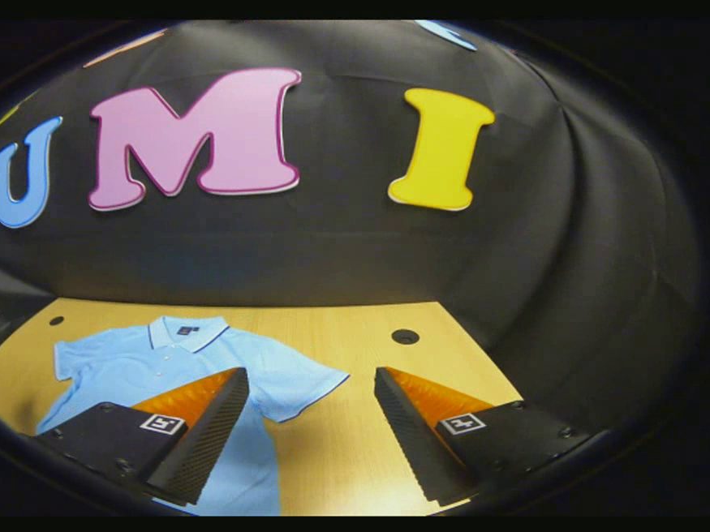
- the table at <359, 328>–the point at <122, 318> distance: 61.7 cm.
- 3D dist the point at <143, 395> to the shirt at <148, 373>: 6.3 cm.
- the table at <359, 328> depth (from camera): 52.4 cm.
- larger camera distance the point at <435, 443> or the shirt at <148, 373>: The shirt at <148, 373>.
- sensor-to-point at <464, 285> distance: 59.7 cm.
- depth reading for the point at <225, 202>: 35.9 cm.
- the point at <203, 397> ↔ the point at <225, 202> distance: 36.6 cm.
